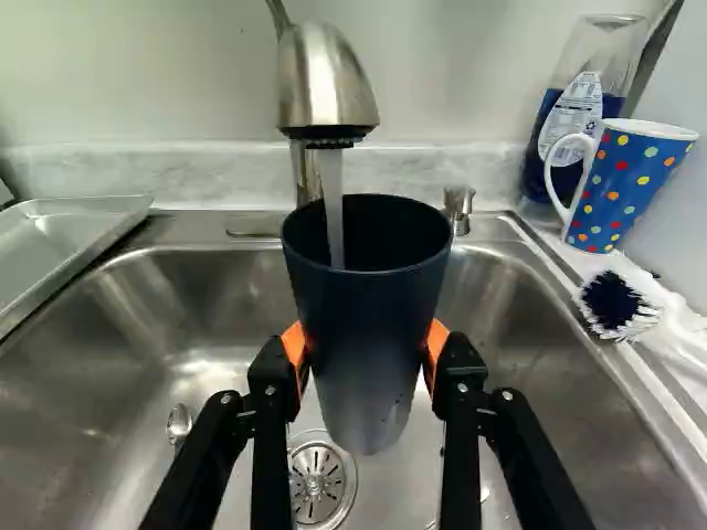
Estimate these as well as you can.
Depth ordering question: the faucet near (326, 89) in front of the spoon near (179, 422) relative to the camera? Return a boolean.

True

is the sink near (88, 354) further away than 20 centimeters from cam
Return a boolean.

True

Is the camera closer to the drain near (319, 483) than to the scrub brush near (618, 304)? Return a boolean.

False

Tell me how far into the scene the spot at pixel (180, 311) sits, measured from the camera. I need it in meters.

That's 0.36 meters.

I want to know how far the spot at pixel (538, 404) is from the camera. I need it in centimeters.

The spot at pixel (538, 404) sits about 26 centimeters away.

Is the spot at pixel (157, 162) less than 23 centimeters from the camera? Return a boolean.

False

